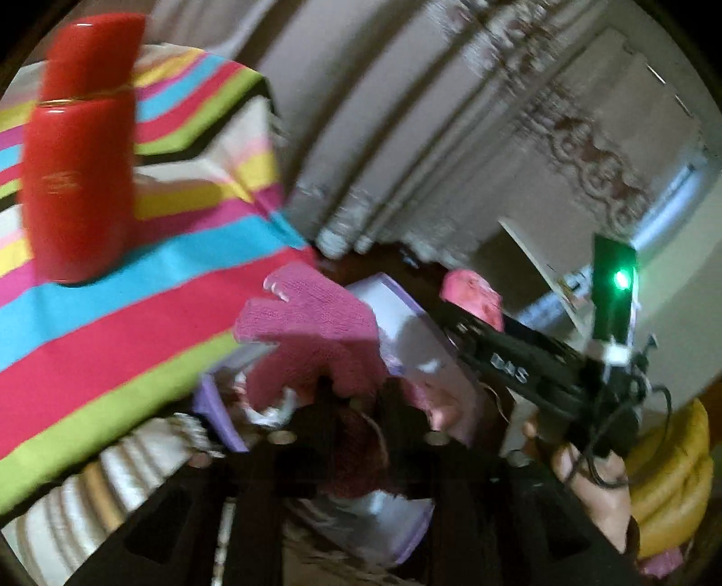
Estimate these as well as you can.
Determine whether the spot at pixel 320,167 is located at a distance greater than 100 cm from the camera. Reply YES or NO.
NO
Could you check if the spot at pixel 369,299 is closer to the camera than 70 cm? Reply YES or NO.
YES
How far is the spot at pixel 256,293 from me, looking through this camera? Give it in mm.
277 mm
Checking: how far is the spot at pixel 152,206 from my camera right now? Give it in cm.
25.3 cm
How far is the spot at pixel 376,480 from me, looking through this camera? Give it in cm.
10.2 cm
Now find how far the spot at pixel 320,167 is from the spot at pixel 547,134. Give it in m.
1.287 m
